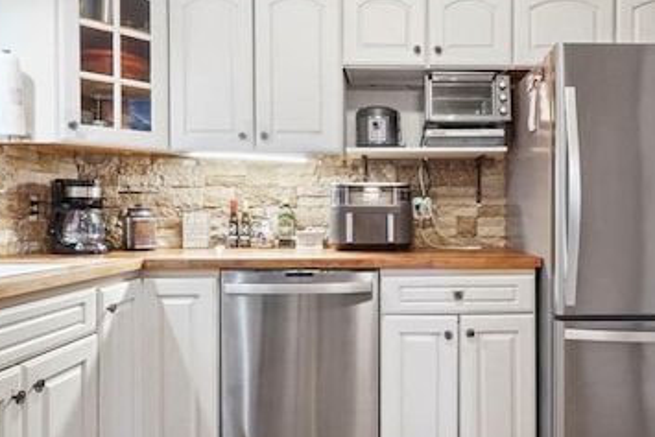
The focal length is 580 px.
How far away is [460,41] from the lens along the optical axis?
2.56 m

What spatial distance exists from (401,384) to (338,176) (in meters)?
1.14

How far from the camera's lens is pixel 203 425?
243 centimetres

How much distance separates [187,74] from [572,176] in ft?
5.76

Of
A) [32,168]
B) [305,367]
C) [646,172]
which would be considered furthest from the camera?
[32,168]

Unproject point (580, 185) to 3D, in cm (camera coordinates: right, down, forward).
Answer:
(90, -12, 198)

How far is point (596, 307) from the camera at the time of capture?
6.61 feet

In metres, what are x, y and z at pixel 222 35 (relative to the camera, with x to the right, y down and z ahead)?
(-0.46, -0.83, 2.72)

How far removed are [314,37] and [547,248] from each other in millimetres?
1392

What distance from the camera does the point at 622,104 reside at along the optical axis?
77.1 inches

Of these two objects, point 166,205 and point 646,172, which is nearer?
point 646,172

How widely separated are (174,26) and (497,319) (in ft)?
6.31

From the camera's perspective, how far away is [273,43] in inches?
106

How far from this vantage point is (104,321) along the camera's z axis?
2.16 meters

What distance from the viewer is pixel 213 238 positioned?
10.1 feet

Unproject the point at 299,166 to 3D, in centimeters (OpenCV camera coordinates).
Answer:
(-13, -27, 304)

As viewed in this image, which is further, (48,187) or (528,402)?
(48,187)

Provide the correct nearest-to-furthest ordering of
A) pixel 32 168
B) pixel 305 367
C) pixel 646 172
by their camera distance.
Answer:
pixel 646 172
pixel 305 367
pixel 32 168

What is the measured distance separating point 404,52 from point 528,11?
59 cm

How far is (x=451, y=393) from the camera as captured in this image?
2296 mm

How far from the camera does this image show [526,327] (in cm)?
225

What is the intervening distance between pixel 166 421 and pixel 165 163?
4.18 feet

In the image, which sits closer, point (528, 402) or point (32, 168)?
point (528, 402)
